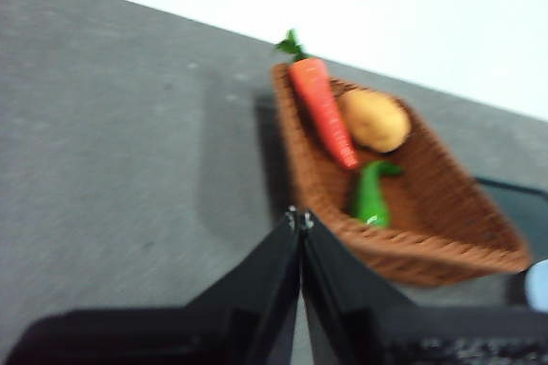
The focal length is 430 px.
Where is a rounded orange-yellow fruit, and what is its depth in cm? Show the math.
Pixel: (374, 119)
Edges: (367, 90), (387, 151)
Span in pixels = √((387 − 367)² + (151 − 90)²) = 64 px
Physical span ≈ 7.5 cm
Depth = focal length × physical span / span in pixels = 430 × 7.5 / 64 = 50.4 cm
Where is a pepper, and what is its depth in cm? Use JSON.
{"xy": [370, 192], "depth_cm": 37.5}
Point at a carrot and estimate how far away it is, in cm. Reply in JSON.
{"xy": [322, 108], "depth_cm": 46.4}
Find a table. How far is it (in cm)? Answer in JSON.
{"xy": [112, 127], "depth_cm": 38.6}
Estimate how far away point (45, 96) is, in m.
0.388
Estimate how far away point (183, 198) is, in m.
0.341
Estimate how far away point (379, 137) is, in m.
0.492
